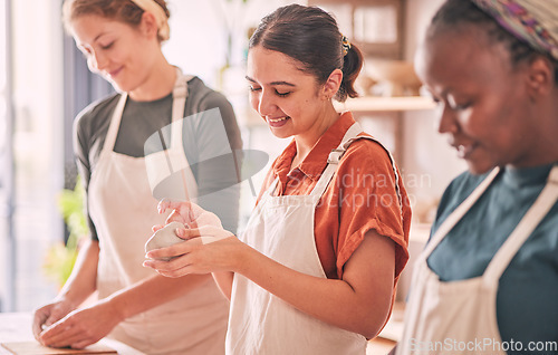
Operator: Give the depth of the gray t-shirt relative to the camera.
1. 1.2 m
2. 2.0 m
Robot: 2.
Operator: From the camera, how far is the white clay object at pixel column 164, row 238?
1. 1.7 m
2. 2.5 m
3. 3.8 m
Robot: 1.
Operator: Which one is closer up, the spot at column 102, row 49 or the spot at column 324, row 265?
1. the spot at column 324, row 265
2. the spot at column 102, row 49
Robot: 1.
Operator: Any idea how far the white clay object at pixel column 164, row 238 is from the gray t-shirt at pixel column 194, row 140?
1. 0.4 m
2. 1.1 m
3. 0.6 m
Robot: 1.
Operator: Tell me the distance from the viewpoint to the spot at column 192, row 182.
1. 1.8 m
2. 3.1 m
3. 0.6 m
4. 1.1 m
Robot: 1.
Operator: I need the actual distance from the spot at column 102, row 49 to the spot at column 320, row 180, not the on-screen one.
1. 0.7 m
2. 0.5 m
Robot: 1.
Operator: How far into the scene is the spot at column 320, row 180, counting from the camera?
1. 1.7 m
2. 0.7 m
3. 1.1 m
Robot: 1.
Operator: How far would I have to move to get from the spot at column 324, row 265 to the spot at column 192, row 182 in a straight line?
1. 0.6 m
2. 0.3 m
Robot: 2.
